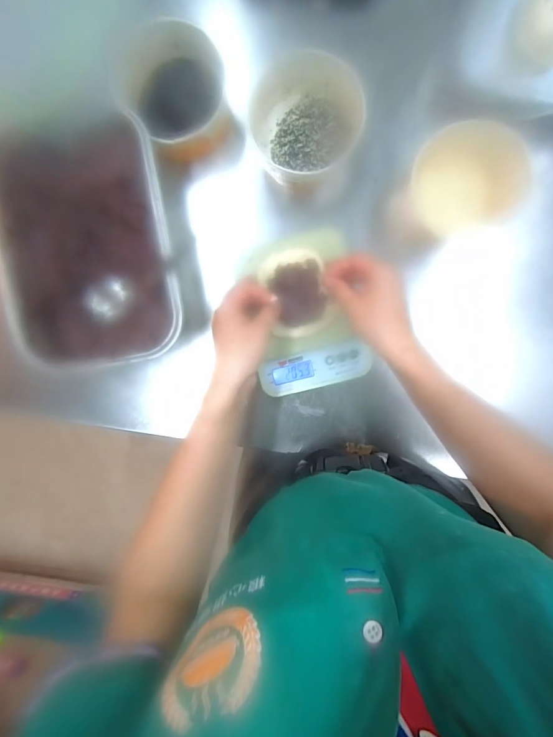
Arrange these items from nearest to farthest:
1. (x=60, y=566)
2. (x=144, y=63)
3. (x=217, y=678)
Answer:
(x=217, y=678) < (x=144, y=63) < (x=60, y=566)

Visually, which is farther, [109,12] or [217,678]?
[109,12]

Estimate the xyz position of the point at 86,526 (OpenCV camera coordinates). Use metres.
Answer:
(-0.756, 0.627, 1.481)

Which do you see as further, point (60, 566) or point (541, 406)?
point (60, 566)

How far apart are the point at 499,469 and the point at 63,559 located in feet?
5.368

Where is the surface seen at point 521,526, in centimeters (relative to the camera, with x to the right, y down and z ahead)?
(21.3, 13.8, 32.4)

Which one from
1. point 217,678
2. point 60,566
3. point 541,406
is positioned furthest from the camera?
point 60,566

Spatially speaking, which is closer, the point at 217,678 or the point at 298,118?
the point at 217,678

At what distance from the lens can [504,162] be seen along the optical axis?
41.9 centimetres

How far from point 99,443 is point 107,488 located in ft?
0.617

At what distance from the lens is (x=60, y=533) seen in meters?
1.447

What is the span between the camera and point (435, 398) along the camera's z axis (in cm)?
35.2

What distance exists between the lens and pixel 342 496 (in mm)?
288

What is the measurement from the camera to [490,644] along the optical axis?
0.540 feet

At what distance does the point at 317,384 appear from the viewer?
49.1cm

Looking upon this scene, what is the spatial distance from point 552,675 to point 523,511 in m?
0.202

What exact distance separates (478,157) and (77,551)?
67.72 inches

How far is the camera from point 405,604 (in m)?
0.193

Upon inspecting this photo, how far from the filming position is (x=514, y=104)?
431mm

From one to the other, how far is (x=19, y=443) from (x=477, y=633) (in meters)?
1.682

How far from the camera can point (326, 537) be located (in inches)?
9.41

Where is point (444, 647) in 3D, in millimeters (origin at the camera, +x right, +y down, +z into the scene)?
(78, 130, 173)

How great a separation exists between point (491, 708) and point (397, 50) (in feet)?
2.074
